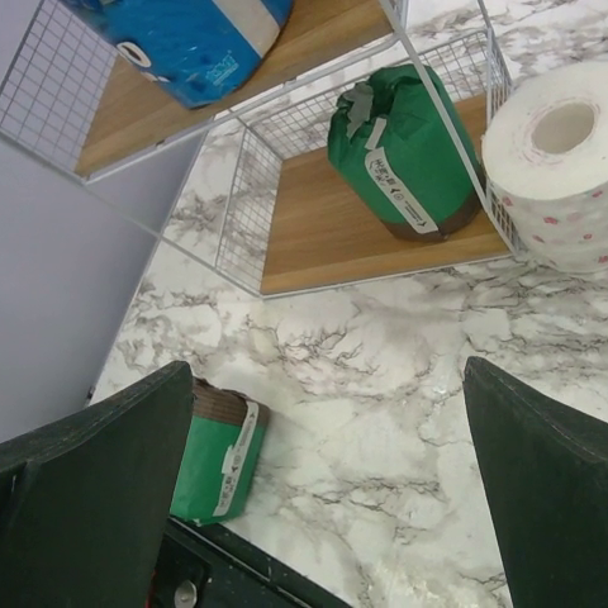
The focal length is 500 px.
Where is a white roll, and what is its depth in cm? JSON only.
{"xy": [569, 155], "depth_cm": 32.4}
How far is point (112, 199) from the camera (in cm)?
75.2
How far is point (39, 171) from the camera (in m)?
0.67
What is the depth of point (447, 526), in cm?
39.3
